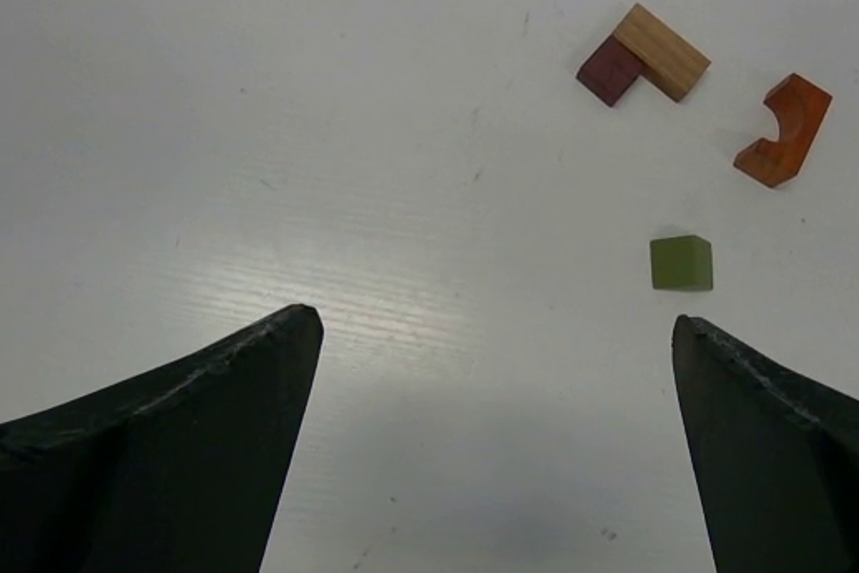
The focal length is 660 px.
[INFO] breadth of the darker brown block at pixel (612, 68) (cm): 3
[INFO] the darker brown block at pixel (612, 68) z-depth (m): 0.39
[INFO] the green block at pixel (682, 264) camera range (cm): 38
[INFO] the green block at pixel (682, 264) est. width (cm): 4
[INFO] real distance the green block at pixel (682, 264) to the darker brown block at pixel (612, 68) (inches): 5
